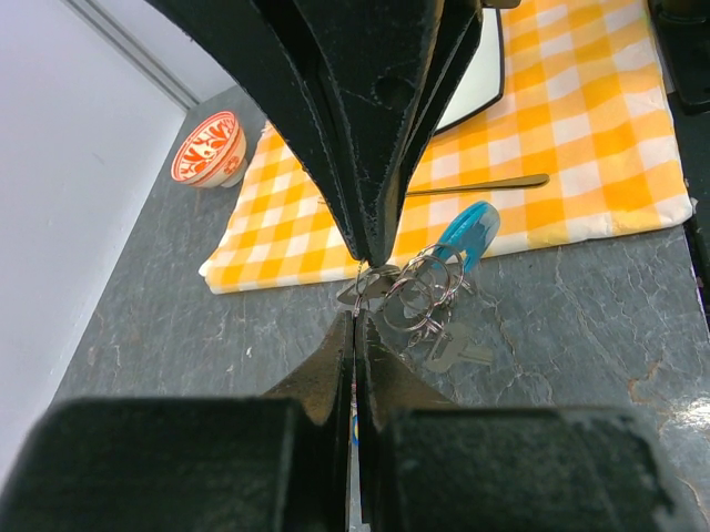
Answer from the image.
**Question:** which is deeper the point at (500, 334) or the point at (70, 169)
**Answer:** point at (70, 169)

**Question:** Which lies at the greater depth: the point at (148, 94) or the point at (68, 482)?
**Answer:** point at (148, 94)

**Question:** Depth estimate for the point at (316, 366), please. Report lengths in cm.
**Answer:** 9.8

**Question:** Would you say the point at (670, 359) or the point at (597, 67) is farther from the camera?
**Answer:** point at (597, 67)

